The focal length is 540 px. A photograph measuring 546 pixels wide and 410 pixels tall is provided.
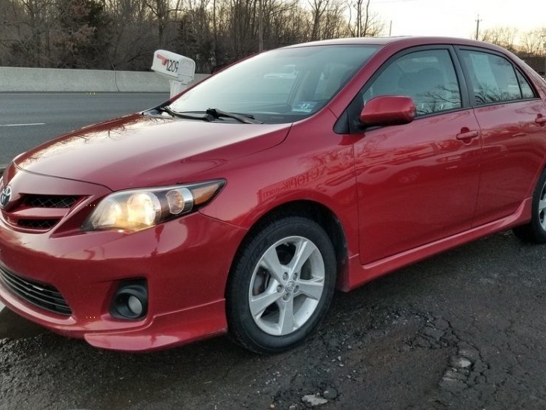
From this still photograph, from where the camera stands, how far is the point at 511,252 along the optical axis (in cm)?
439

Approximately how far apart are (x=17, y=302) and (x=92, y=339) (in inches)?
21.3

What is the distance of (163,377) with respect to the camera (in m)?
2.61

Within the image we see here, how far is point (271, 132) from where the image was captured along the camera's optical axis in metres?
2.77

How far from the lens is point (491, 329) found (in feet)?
10.1

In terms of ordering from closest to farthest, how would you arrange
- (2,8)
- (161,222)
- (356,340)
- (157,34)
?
(161,222), (356,340), (2,8), (157,34)

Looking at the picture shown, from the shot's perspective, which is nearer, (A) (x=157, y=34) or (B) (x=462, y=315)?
(B) (x=462, y=315)

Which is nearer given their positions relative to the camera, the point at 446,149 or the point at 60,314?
the point at 60,314

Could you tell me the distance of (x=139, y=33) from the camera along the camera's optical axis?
104ft

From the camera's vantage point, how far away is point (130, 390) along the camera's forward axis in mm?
2497

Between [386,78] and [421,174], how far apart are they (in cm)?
63

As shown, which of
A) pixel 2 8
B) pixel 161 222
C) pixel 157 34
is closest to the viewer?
pixel 161 222

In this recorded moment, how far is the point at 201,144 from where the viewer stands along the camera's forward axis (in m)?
2.68

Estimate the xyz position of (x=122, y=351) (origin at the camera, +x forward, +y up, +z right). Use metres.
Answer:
(2.35, -0.63, -0.65)

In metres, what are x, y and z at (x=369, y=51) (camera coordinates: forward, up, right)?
(3.39, 0.96, 0.61)

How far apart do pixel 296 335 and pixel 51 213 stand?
134 centimetres

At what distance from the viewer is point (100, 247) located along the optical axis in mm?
2306

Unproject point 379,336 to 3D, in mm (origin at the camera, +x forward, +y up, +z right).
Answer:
(2994, -736, 597)

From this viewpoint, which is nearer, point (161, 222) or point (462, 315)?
point (161, 222)

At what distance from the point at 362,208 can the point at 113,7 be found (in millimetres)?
32955

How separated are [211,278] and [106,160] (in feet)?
2.56

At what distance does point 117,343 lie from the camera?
7.71 feet

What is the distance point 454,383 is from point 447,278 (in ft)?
4.39
